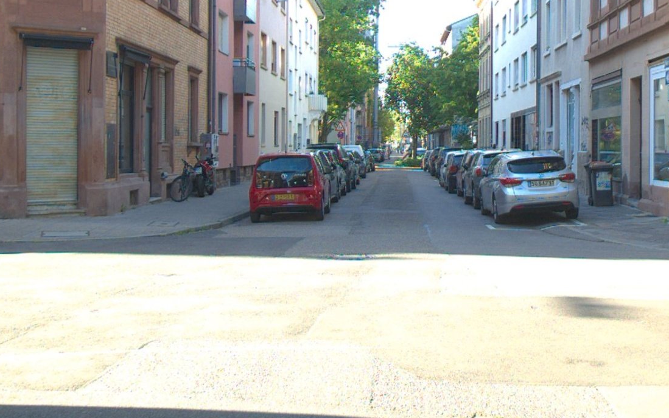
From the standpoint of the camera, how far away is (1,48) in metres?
19.5

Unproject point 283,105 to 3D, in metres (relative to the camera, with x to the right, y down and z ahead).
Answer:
(-2.67, -5.16, 51.66)

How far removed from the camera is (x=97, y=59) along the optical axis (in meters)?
20.6

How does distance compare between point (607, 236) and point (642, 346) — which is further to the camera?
point (607, 236)

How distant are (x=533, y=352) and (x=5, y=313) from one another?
532cm

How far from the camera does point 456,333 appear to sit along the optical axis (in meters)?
8.04

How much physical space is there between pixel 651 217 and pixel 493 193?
3477 mm

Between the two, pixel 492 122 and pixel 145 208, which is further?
pixel 492 122

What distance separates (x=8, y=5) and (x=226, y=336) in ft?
44.0

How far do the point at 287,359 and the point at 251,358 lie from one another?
295 millimetres

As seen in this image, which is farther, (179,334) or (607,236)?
(607,236)

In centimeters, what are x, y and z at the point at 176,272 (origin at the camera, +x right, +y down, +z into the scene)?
(-196, 75, 1257)

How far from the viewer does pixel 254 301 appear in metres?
9.94

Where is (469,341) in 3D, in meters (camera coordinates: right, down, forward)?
(1.06, 0.99, 7.73)

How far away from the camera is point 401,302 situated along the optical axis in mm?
9676

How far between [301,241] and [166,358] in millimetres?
8841

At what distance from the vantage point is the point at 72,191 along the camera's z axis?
20.6m

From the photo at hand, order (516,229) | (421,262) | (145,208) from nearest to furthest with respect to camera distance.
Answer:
(421,262) < (516,229) < (145,208)

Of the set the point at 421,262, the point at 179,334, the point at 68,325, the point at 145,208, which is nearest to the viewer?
the point at 179,334

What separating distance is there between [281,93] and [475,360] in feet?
147

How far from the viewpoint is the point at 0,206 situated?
1962 cm

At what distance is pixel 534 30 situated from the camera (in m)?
41.3

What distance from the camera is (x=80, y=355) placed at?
7.72 meters
